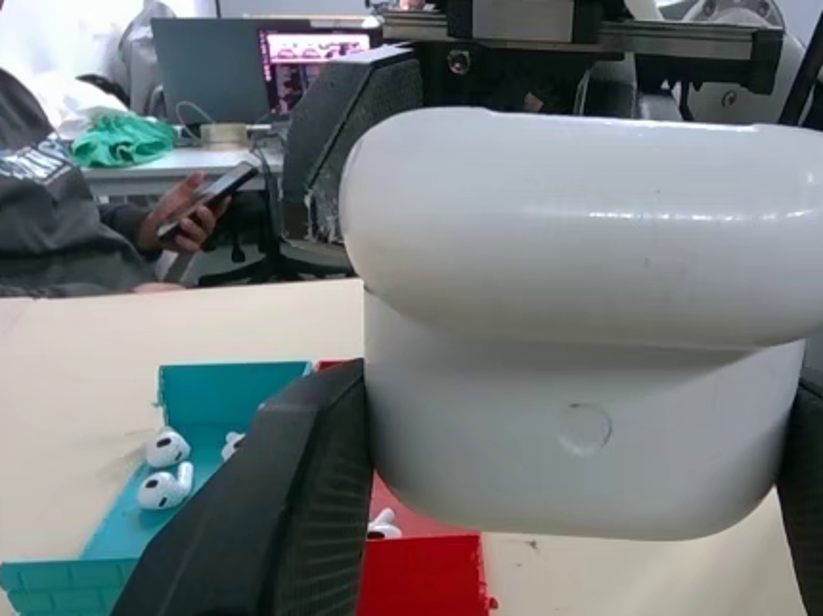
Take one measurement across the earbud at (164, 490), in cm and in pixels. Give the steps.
Physical size ≈ 2.3 cm
Edges: (139, 499), (193, 480)
Apparent size = √((193 − 139)² + (499 − 480)²) = 57 px
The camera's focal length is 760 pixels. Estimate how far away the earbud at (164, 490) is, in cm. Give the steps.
Distance = focal length × physical size ÷ apparent size = 760 × 2.3 ÷ 57 = 30.7 cm
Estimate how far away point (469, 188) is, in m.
0.073
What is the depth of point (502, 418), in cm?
8.6
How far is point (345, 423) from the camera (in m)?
0.087
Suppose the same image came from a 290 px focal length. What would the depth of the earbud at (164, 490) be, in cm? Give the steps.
Distance = focal length × physical size ÷ apparent size = 290 × 2.3 ÷ 57 = 11.7 cm
